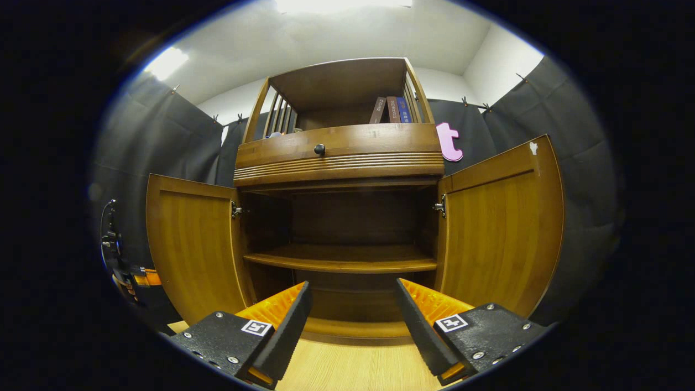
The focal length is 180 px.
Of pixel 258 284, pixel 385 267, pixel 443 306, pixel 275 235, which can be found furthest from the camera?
pixel 275 235

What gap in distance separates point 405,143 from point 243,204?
0.50 m

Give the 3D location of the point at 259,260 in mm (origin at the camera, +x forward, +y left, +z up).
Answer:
(443, 260, -216)

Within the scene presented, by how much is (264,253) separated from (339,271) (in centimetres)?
30.0

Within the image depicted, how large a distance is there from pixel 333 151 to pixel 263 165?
20.0cm

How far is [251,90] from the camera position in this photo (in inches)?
63.54

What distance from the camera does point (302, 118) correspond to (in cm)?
91.9

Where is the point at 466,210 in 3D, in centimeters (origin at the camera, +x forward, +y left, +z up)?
(27.7, -22.4, -3.0)

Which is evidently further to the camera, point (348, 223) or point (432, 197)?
point (348, 223)

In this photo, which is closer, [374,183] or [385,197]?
[374,183]

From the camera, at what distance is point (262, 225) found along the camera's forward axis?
0.58 meters

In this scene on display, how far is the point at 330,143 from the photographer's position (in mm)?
417

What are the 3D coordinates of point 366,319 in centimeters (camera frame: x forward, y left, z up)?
(51.6, -7.2, -53.8)

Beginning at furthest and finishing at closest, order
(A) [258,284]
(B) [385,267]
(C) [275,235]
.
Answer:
1. (C) [275,235]
2. (A) [258,284]
3. (B) [385,267]

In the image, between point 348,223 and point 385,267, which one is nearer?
point 385,267

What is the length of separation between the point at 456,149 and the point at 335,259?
3.347ft

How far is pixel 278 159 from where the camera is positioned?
43.5 centimetres

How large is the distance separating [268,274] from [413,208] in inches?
27.24

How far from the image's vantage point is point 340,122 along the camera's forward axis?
34.49 inches

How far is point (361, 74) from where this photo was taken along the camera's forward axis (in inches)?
23.97

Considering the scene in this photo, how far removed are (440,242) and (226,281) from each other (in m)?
0.59

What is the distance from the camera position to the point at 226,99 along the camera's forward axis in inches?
65.66

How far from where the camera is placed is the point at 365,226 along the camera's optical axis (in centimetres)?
79.0
